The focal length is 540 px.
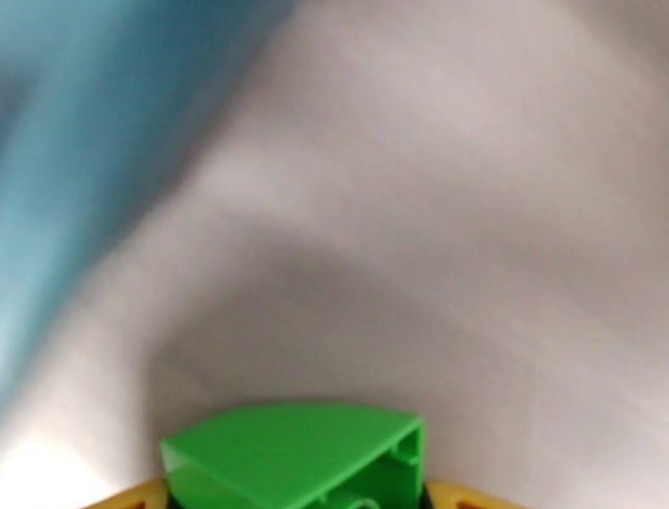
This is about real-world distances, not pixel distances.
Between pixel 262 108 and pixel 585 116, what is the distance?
0.05 m

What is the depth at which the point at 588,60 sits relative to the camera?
81 millimetres

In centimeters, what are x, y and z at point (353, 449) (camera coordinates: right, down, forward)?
(0.3, 2.8, 7.5)

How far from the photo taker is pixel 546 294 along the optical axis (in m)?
0.09

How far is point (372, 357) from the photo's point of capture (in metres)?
0.09

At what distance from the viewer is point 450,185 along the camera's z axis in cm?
8.5

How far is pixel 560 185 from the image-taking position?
3.34 inches

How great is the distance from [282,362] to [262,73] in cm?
4.7

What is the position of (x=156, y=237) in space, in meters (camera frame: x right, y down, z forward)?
(-0.029, -0.003, 0.086)

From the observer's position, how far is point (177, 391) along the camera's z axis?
0.09 metres

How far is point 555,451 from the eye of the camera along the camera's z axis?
0.308 feet

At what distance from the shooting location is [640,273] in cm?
8.7

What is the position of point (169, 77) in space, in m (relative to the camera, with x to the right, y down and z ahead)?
(-0.026, -0.028, 0.079)

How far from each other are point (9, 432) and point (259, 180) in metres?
0.08

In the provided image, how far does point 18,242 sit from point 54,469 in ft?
0.16

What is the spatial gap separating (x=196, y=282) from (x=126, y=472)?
43 mm

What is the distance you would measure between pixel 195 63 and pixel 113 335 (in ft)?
0.16

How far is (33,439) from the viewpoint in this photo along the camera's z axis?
9.4 centimetres
